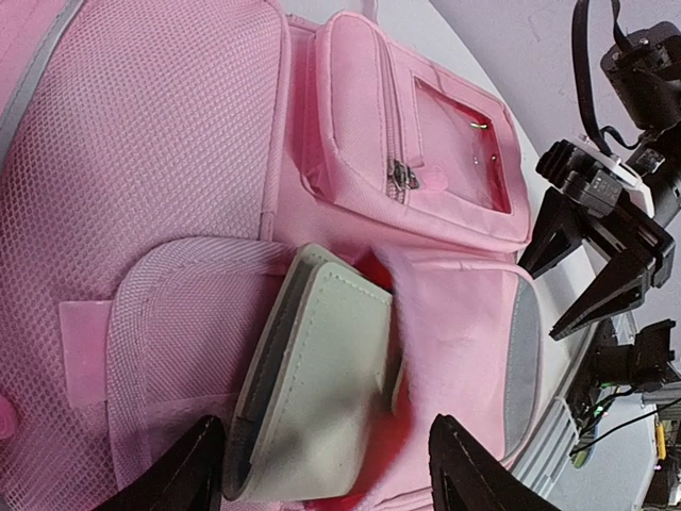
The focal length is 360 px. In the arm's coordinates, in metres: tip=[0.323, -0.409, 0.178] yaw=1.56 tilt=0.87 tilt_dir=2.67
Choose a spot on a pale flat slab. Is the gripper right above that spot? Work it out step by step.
Pale flat slab: pixel (319, 393)
Going straight down, the gripper lands at: (323, 428)
Error right in the picture ≈ -0.002 m
Error up in the picture ≈ 0.011 m
Picture right, in the arm's axes = (cos(yaw), sin(yaw)) = (cos(1.56), sin(1.56)) = (0.011, 1.000)
Picture up, in the arm's axes = (-sin(yaw), cos(yaw)) = (-1.000, 0.011)
Move = error right × picture right + error up × picture up = -0.002 × (0.011, 1.000) + 0.011 × (-1.000, 0.011) = (-0.011, -0.002) m
Target = tip + move = (0.323, -0.409) + (-0.011, -0.002) = (0.312, -0.411) m
Length of the move = √((-0.011)² + (-0.002)²) = 0.011 m
Lined up (within 0.02 m)? 0.011 < 0.02, so yes
